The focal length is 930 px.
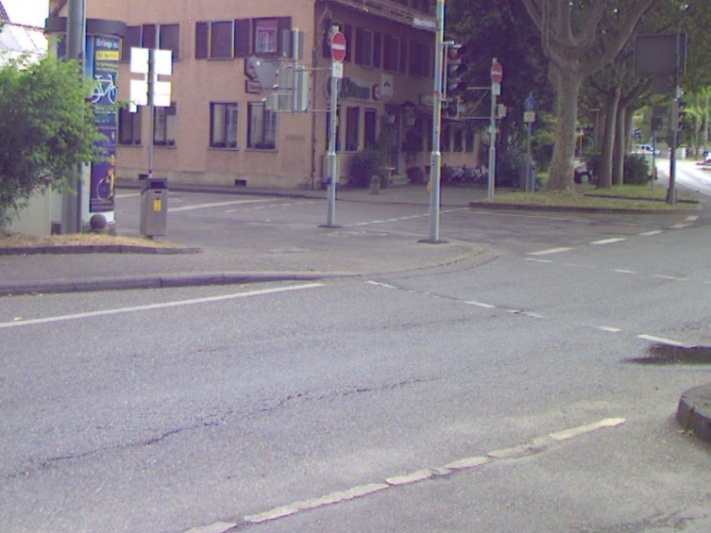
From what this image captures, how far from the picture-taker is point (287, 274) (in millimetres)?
10868

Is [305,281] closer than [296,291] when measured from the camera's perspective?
No

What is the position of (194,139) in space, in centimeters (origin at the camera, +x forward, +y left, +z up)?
(3419, 606, 455)

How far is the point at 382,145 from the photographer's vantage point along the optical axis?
37223mm

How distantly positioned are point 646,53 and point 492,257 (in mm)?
19737

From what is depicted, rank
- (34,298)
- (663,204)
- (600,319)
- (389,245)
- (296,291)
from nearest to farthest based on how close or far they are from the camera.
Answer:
(34,298) → (600,319) → (296,291) → (389,245) → (663,204)

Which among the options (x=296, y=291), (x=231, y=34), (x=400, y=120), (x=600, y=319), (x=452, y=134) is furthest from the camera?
(x=452, y=134)

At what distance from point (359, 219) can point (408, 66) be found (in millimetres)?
21765

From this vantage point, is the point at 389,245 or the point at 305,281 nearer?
the point at 305,281

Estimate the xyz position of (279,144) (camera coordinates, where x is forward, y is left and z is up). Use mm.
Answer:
(32743, 2677, 4128)

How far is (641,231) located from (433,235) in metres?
5.16

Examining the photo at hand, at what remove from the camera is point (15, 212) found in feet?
44.5

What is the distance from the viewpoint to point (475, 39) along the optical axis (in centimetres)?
3768

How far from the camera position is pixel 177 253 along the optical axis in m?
11.3

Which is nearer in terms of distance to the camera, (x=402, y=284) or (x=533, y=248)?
(x=402, y=284)

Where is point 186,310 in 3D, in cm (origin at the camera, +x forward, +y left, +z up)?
(848, 155, -39)

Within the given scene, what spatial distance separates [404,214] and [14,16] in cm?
3122

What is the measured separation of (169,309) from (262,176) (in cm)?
2492

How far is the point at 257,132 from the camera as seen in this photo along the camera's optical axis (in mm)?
33142

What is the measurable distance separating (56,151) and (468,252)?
6.07m

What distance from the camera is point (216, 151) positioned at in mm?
33825

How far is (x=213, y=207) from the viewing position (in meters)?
22.8

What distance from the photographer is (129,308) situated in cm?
829
